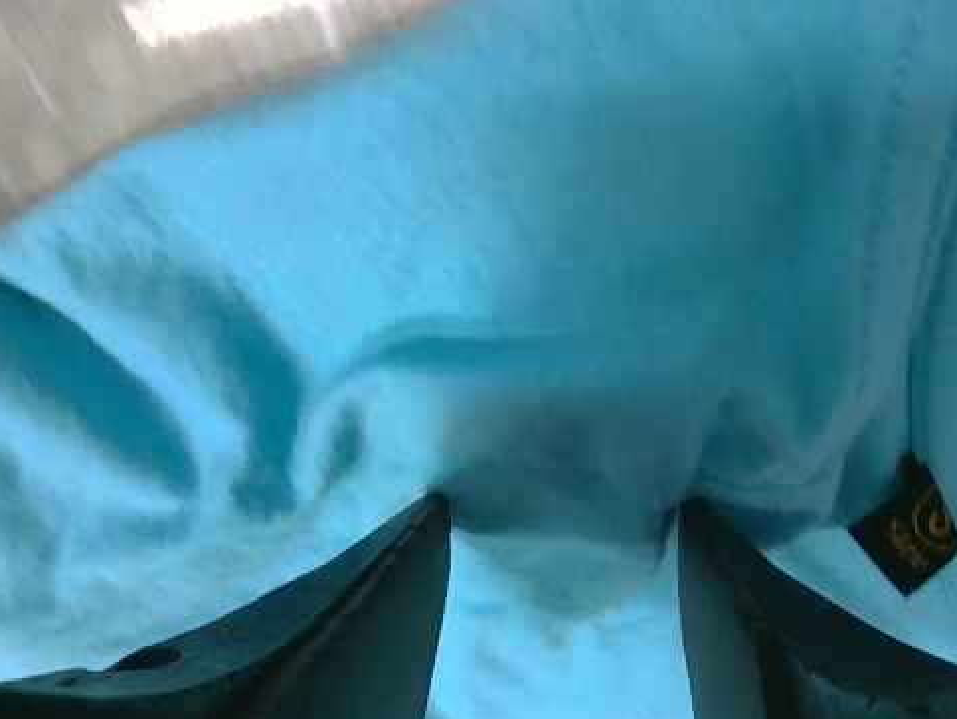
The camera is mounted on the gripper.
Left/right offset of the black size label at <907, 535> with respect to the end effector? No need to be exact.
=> 6 cm right
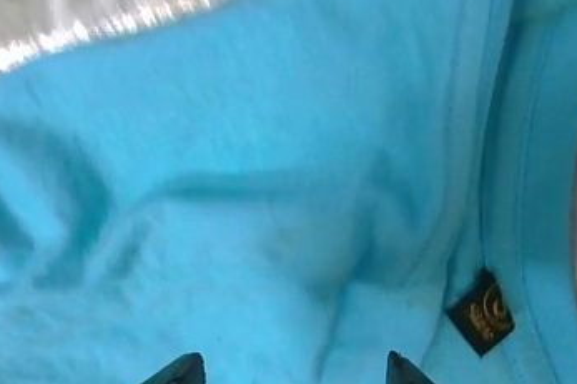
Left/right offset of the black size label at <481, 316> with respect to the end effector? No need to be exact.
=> 5 cm right
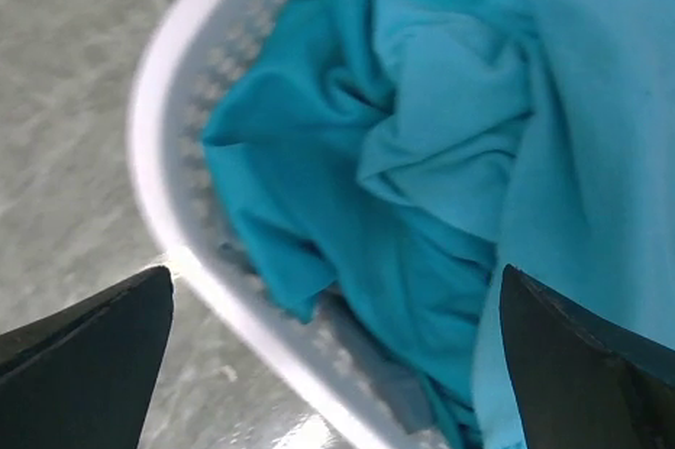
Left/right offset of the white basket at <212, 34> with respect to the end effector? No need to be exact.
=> 4 cm left
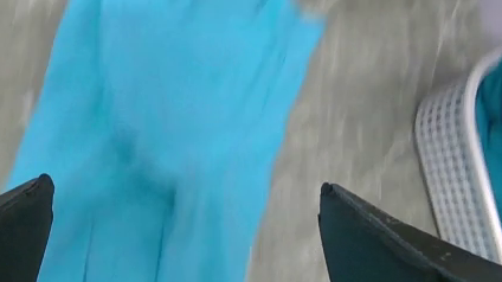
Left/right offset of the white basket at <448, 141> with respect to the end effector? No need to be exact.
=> 26 cm right
